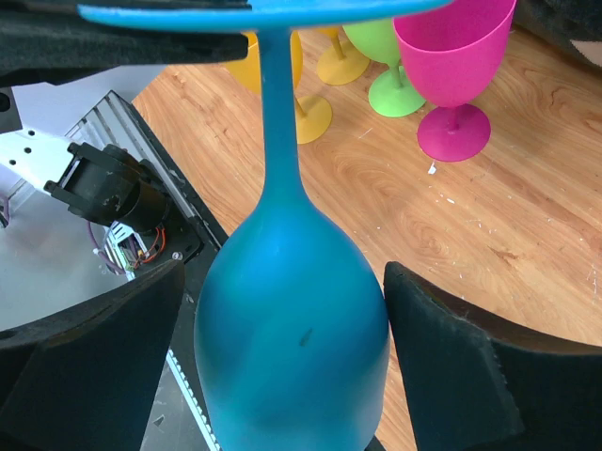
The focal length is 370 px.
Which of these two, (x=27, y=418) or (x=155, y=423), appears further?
(x=155, y=423)

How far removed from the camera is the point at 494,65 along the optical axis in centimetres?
27.5

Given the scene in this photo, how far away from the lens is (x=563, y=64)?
1.257ft

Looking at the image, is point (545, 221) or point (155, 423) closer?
point (545, 221)

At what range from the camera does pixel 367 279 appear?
0.117 metres

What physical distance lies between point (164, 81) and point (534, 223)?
593 mm

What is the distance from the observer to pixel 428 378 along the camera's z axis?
0.102m

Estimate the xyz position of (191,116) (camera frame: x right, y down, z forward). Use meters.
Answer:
(-0.167, -0.167, 0.572)

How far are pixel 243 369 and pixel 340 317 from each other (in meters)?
0.034

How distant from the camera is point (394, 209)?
0.399 meters

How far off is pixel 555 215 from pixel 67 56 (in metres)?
0.394

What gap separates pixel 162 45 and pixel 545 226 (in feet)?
1.234

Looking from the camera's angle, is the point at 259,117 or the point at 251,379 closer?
the point at 251,379

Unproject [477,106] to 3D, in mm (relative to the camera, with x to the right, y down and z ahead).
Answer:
(199, -129, 404)

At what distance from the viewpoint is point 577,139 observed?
1.161 ft

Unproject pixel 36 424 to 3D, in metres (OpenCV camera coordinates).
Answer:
(-0.049, 0.038, 0.068)

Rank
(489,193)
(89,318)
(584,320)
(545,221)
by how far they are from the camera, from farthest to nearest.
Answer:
(489,193) > (545,221) > (584,320) > (89,318)

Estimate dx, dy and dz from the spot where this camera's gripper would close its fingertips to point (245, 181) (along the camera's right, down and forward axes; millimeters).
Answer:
(-63, -74, 339)

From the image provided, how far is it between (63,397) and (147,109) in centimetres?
62.8

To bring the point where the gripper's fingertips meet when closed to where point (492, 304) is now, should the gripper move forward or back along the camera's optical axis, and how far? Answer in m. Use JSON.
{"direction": "forward", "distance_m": 0.184}

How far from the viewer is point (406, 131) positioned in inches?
16.74

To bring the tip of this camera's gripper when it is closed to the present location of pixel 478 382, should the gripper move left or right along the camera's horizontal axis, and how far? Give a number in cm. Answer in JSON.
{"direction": "right", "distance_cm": 4.3}

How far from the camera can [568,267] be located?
321 millimetres

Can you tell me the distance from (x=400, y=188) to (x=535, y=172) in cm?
13.1

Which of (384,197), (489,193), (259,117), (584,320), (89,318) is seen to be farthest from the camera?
(259,117)

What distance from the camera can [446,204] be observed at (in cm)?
38.0

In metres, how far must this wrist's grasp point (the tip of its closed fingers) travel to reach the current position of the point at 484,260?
0.272
